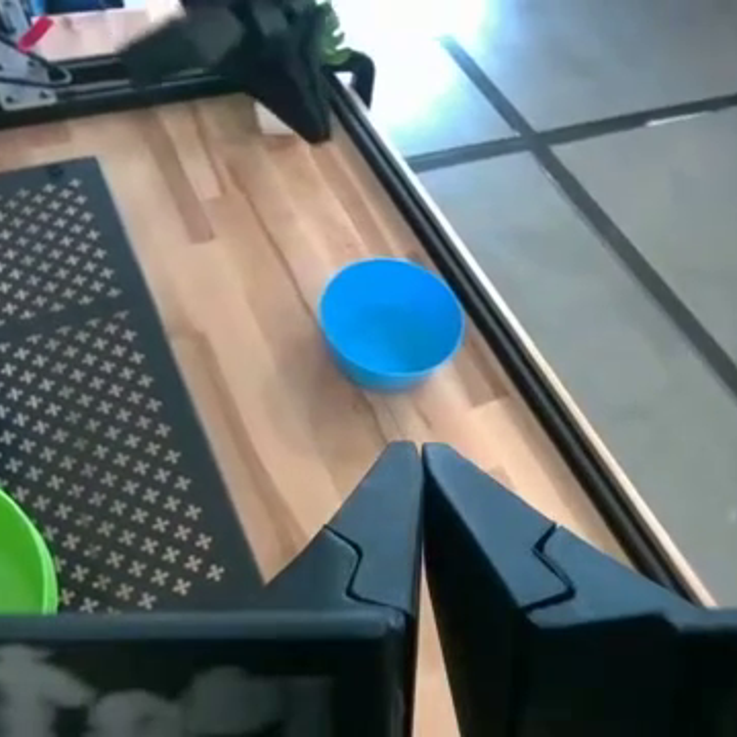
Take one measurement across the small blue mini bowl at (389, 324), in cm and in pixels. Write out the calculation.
Physical size ≈ 11.5 cm
Edges: (349, 265), (430, 373)
Size in the image = √((430 − 349)² + (373 − 265)²) = 135 px
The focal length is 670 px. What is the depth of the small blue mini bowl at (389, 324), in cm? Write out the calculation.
Distance = focal length × physical size ÷ size in the image = 670 × 11.5 ÷ 135 = 57.1 cm
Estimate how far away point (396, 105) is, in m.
2.205
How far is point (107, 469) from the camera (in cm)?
33.1
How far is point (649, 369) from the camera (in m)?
1.726
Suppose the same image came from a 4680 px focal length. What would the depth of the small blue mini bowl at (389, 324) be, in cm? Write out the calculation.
Distance = focal length × physical size ÷ size in the image = 4680 × 11.5 ÷ 135 = 398.7 cm
